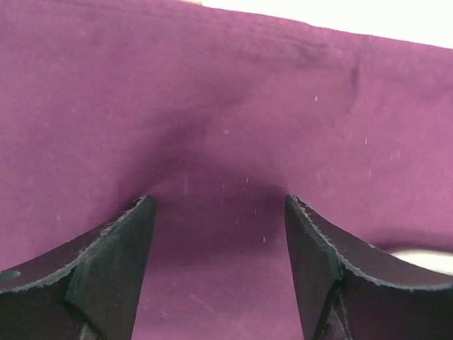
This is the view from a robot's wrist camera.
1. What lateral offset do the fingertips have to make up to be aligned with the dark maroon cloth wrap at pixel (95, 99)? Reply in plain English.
The side-to-side move that centers the gripper on the dark maroon cloth wrap at pixel (95, 99) is 50 mm left.
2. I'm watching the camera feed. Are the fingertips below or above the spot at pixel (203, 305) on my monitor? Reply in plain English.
In the frame, the fingertips are above the spot at pixel (203, 305).
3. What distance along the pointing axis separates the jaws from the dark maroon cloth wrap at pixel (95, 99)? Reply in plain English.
Moving straight along its axis, the tool tip reaches the level of the dark maroon cloth wrap at pixel (95, 99) after 28 mm.
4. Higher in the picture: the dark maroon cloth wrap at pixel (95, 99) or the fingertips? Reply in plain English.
The dark maroon cloth wrap at pixel (95, 99) is higher in the picture.
